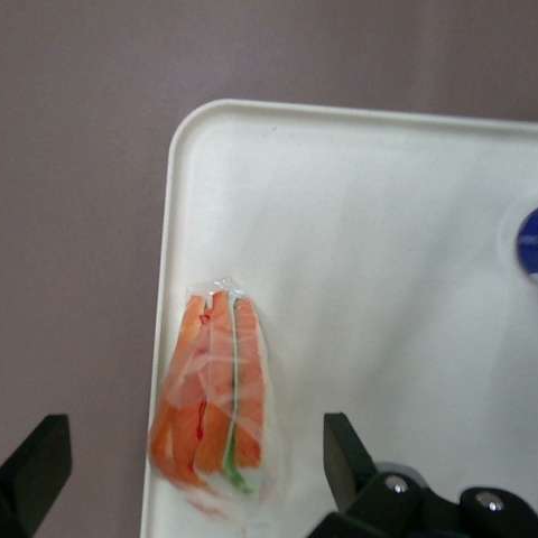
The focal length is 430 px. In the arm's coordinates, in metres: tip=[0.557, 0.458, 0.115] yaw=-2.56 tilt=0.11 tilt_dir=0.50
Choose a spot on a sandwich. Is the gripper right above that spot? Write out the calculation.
Sandwich: at (214, 399)
Going straight down, the gripper lands at: (223, 358)
Offset right in the image ≈ -0.002 m
Offset up in the image ≈ -0.014 m
Image right, in the arm's axes = (cos(yaw), sin(yaw)) = (cos(-2.56), sin(-2.56)) = (-0.836, -0.549)
Image up, in the arm's axes = (-sin(yaw), cos(yaw)) = (0.549, -0.836)
Move = offset right × image right + offset up × image up = -0.002 × (-0.836, -0.549) + (-0.014) × (0.549, -0.836) = (-0.006, 0.013) m
Target = tip + move = (0.557, 0.458) + (-0.006, 0.013) = (0.551, 0.471) m
Length of the move = √((-0.006)² + 0.013²) = 0.014 m
Lined up (within 0.02 m)? 0.014 < 0.02, so yes
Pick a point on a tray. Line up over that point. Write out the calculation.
Tray: at (390, 281)
Going straight down, the gripper lands at: (223, 358)
Offset right in the image ≈ 0.094 m
Offset up in the image ≈ 0.033 m
Image right, in the arm's axes = (cos(yaw), sin(yaw)) = (cos(-2.56), sin(-2.56)) = (-0.836, -0.549)
Image up, in the arm's axes = (-sin(yaw), cos(yaw)) = (0.549, -0.836)
Move = offset right × image right + offset up × image up = 0.094 × (-0.836, -0.549) + 0.033 × (0.549, -0.836) = (-0.060, -0.079) m
Target = tip + move = (0.557, 0.458) + (-0.060, -0.079) = (0.497, 0.379) m
Length of the move = √((-0.060)² + (-0.079)²) = 0.099 m
Lined up before the move (within 0.02 m)? 0.099 ≥ 0.02, so no
